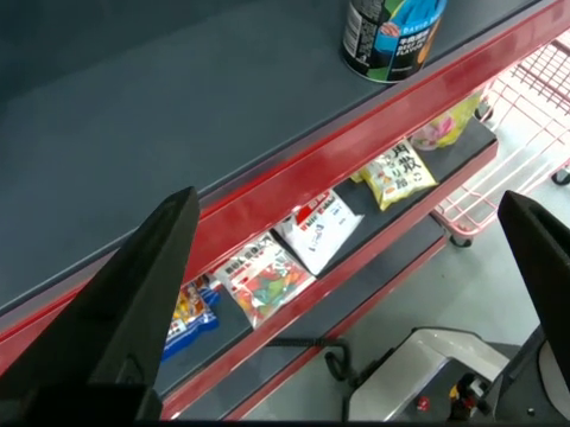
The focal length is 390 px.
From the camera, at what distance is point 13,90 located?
0.281 metres

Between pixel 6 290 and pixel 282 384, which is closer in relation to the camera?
pixel 6 290

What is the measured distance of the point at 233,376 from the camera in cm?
94.8

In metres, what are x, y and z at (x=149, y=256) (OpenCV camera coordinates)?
(-0.033, 0.011, 0.098)

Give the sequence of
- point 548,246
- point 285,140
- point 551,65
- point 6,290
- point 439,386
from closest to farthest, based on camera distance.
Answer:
point 548,246 < point 6,290 < point 285,140 < point 551,65 < point 439,386

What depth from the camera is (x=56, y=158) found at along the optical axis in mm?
253

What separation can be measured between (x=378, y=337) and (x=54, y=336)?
1.123 meters

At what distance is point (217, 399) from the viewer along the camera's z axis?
93.1cm

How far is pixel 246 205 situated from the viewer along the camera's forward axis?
0.248 m

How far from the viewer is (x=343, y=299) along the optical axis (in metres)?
1.042

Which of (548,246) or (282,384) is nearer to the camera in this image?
(548,246)

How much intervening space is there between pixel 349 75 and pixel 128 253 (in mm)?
237

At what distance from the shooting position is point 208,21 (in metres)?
0.317

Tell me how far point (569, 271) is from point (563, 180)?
1.535 meters

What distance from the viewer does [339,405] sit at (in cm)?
100.8

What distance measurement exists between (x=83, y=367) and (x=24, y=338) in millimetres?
173

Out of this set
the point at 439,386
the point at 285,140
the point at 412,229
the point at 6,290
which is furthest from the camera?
the point at 412,229

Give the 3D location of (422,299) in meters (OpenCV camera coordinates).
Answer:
(0.422, 0.266, 1.156)

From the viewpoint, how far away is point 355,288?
3.468 ft

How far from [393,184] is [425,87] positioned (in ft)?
1.404

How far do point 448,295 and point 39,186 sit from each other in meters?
1.166

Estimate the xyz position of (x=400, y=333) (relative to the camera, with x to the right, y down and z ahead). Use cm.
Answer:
(34.1, 35.6, 111.1)

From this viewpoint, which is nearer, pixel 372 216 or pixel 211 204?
pixel 211 204
